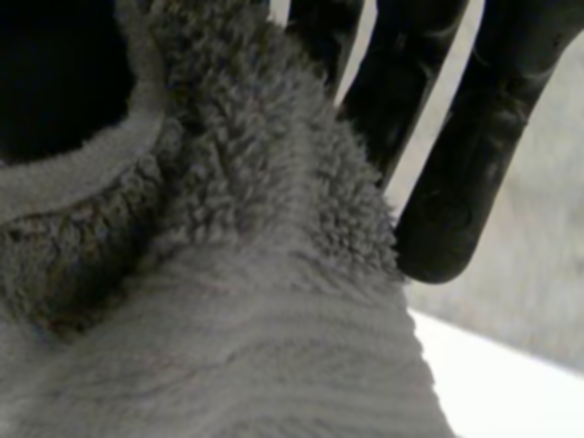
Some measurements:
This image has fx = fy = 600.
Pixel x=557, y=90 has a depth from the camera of 591mm.
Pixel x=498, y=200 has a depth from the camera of 621mm.
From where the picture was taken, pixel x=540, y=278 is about 619mm away.
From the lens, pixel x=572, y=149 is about 594mm away.
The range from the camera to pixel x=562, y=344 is 621mm.
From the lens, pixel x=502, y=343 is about 638mm away.
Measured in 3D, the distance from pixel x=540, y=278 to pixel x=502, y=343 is 79mm.
